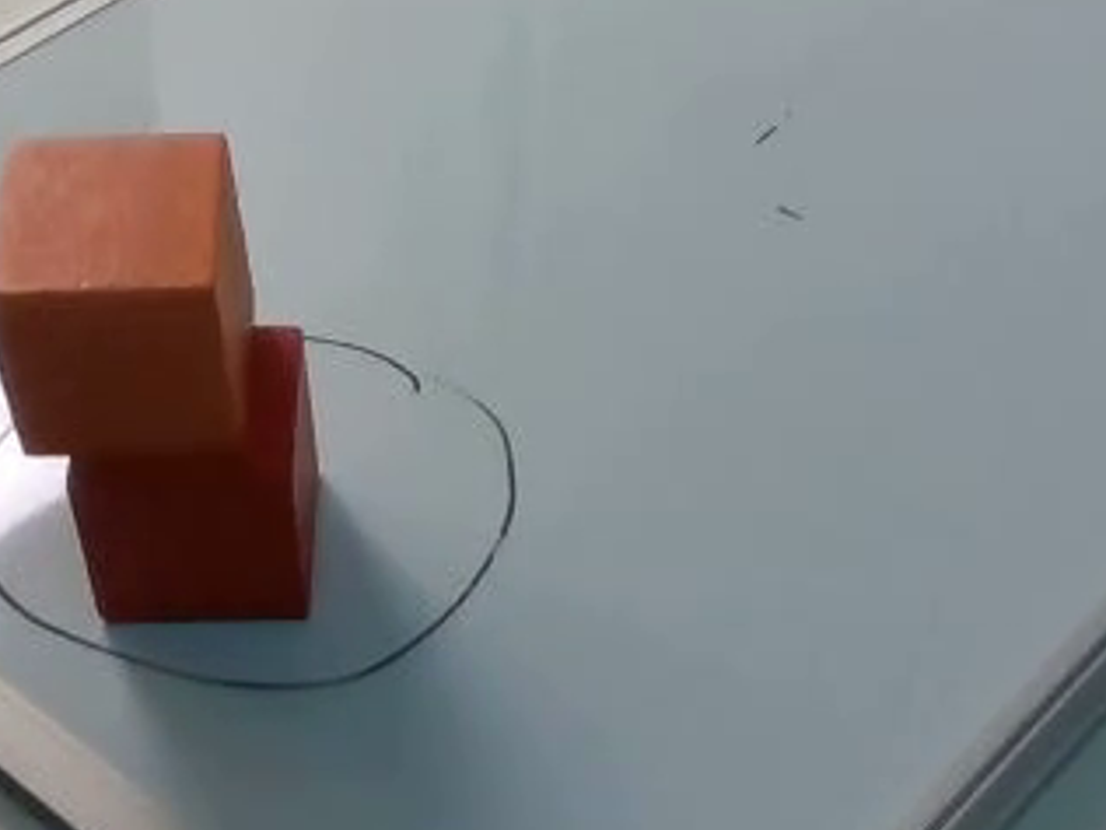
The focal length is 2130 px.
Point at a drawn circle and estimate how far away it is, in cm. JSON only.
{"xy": [421, 460], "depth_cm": 53.8}
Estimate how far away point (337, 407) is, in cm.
55.1
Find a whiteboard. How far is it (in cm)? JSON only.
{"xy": [862, 145], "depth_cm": 61.8}
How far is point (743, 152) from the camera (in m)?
0.62
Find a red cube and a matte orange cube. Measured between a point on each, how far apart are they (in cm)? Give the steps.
Red cube: pixel (194, 537), depth ≈ 48.5 cm
Matte orange cube: pixel (117, 281), depth ≈ 43.4 cm
Offset across the image ≈ 5.2 cm
Depth offset = 48.5 - 43.4 = 5.1 cm
Total distance = √(offset across the image² + depth offset²) = √(5.2² + 5.1²) = 7.3 cm
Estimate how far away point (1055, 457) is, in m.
0.54
